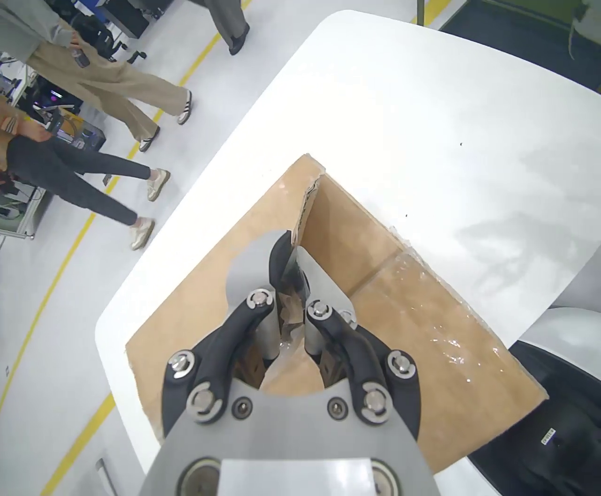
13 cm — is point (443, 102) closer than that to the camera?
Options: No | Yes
No
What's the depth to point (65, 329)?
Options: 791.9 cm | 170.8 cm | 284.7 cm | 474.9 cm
170.8 cm
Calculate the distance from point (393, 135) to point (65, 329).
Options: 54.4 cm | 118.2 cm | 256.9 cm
256.9 cm
